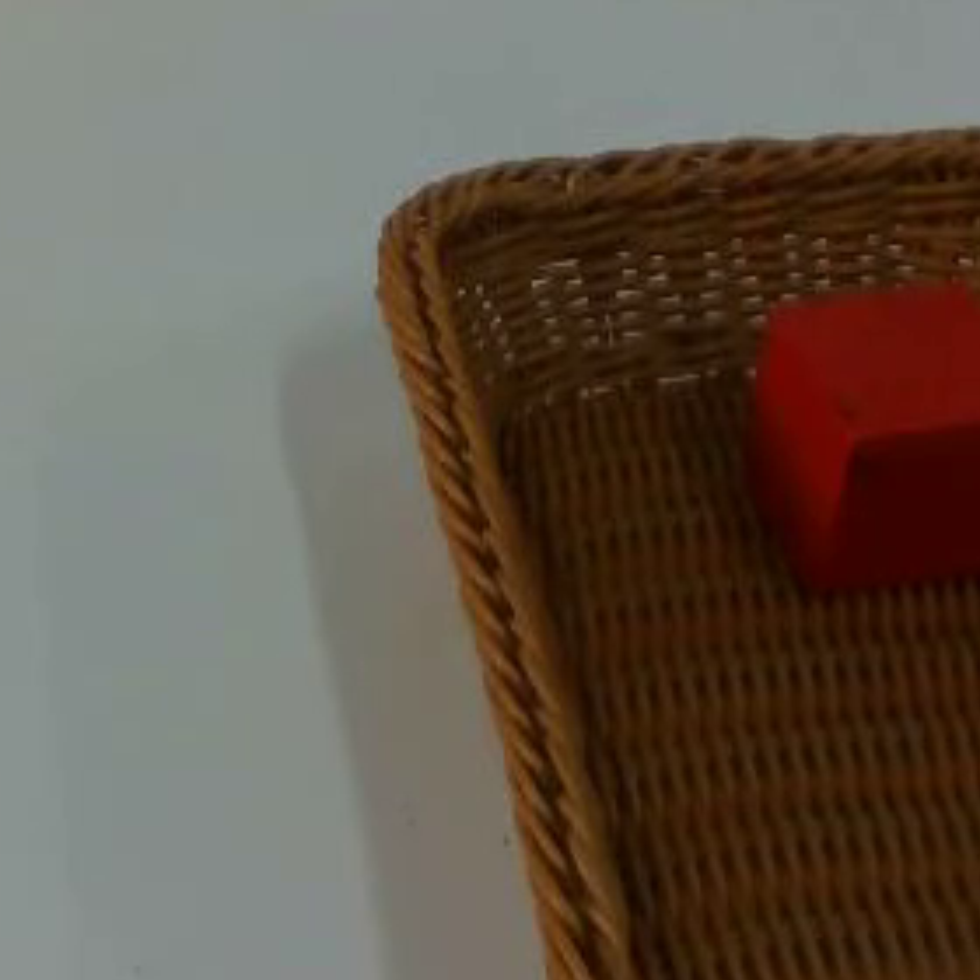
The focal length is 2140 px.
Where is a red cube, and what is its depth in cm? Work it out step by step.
Location: (897, 446)
Opposite edges: (889, 292), (911, 579)
Size in the image = sqrt((911 - 889)^2 + (579 - 292)^2) = 288 px
Real size ≈ 6.7 cm
Distance from the camera = focal length * real size / size in the image = 2140 * 6.7 / 288 = 49.8 cm
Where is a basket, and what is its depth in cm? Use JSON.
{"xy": [967, 904], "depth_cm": 45.8}
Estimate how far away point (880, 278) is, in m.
0.561
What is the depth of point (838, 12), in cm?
70.0
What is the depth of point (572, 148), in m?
0.655
